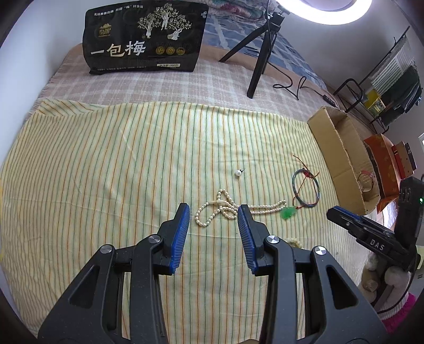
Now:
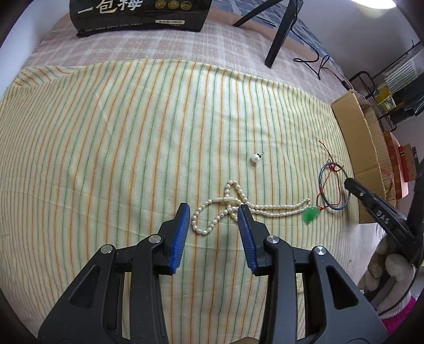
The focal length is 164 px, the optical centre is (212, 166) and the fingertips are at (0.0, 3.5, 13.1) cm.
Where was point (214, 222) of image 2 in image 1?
[211, 218]
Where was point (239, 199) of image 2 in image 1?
[227, 201]
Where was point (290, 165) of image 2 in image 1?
[267, 176]
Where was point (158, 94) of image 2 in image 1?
[166, 130]
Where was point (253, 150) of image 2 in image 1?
[237, 167]
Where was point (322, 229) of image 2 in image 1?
[301, 224]
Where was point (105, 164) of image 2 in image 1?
[133, 181]
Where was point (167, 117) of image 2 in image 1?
[174, 147]
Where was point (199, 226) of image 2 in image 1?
[200, 220]
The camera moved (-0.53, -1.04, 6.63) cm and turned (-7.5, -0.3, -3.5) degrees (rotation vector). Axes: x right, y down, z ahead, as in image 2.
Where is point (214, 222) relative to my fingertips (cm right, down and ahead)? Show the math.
Match in image 1: (211, 218)
Lens distortion: small
With the camera's turn undone = (211, 218) rotated by (7.5, 0.3, 3.5) degrees = (209, 195)
Disparity in y = 195 - 222 = -27 px
Pixels from centre = 195 - 166 = 29 px
Depth = (focal length × move down - pixels from centre × move ahead) / disparity = (164 × (-1.04) - 29 × 6.63) / (-27) = (-170.56 - 192.27) / (-27) = -362.83 / (-27) = 13.4 cm
Right of the camera ≈ 0.2 cm
Down from the camera ≈ 4.8 cm
From the fingertips = (right, down, depth) - fingertips = (0.2, 4.8, 13.4) - (0.0, 3.5, 13.1) = (0.2, 1.3, 0.3) cm
Between the fingers? maybe
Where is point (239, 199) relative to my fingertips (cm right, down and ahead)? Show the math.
Match in image 1: (227, 201)
Lens distortion: small
With the camera's turn undone = (227, 201) rotated by (7.5, 0.3, 3.5) degrees = (226, 180)
Disparity in y = 180 - 199 = -19 px
Pixels from centre = 180 - 166 = 14 px
Depth = (focal length × move down - pixels from centre × move ahead) / disparity = (164 × (-1.04) - 14 × 6.63) / (-19) = (-170.56 - 92.82) / (-19) = -263.38 / (-19) = 13.9 cm
Right of the camera = (x - centre x) × depth / focal length = (239 - 212) × 13.9 / 164 = 2.3 cm
Down from the camera = (y - centre y) × depth / focal length = (199 - 166) × 13.9 / 164 = 2.8 cm
From the fingertips = (right, down, depth) - fingertips = (2.3, 2.8, 13.9) - (0.0, 3.5, 13.1) = (2.3, -0.7, 0.8) cm
Between the fingers? maybe
